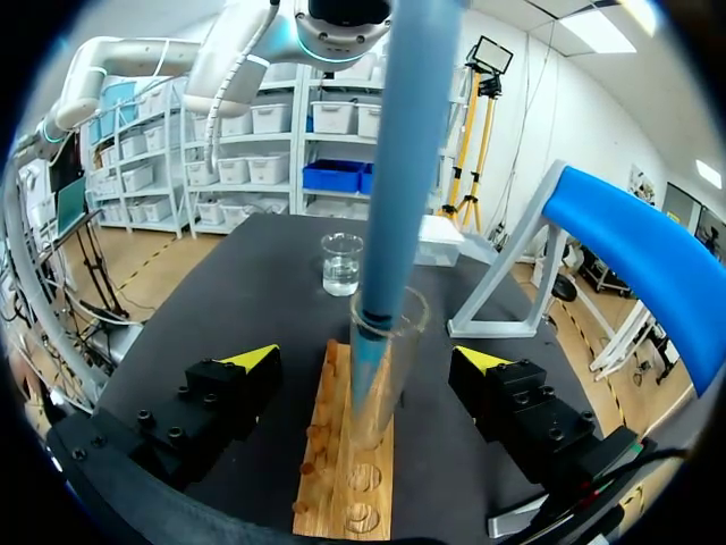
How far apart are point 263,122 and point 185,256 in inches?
52.98

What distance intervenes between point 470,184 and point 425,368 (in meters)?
2.247

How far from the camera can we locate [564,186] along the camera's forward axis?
0.607 ft

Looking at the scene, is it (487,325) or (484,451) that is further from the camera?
(487,325)

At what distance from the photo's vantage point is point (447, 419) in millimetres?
214

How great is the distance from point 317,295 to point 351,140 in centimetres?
146.8

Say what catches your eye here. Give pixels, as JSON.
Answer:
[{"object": "clear test tube", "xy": [386, 375]}, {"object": "glass beaker", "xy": [342, 262]}, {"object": "rack", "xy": [342, 477]}]

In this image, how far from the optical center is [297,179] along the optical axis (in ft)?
5.573

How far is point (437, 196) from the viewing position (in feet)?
6.156

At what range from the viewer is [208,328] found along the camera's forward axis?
0.279m

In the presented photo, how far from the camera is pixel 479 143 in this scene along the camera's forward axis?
1.898 meters

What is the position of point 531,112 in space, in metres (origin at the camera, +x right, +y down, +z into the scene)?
(1.689, -1.573, 1.662)

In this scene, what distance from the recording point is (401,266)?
71mm

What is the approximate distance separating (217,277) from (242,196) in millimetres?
2025

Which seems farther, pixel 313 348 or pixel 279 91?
pixel 279 91

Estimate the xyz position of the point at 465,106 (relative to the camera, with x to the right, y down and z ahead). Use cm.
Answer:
(67.5, -109.9, 129.0)

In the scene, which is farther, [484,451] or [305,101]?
[305,101]

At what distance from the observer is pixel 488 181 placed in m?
2.091
